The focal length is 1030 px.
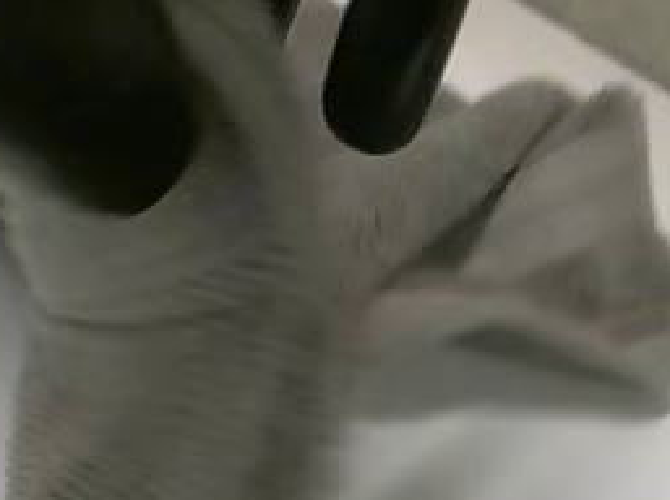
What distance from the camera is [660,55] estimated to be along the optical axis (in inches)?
26.97

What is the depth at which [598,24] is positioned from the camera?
0.705m

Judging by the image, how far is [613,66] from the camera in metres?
0.686

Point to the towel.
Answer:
(186, 407)

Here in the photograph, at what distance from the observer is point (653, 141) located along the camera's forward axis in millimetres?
593

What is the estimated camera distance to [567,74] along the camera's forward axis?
0.637 m

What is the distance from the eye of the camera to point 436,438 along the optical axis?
354 mm

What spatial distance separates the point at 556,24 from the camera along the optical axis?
0.717 m
